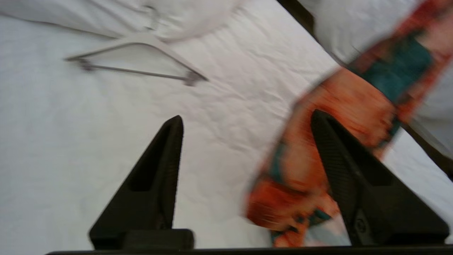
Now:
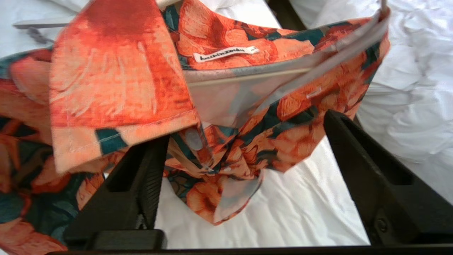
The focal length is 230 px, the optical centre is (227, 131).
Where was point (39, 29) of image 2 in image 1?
[84, 57]
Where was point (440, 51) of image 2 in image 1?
out of view
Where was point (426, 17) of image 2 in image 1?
out of view
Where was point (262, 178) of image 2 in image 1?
hidden
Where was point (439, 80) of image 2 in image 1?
out of view
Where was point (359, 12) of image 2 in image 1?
out of view
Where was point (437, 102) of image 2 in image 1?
out of view
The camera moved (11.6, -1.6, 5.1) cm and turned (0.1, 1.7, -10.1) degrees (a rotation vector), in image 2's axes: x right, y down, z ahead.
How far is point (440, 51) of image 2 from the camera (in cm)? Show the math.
In image 1: out of view, so can't triangulate
Depth ≈ 96.4 cm
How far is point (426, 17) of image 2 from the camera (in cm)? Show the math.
In image 1: out of view, so can't triangulate
Depth ≈ 107.2 cm
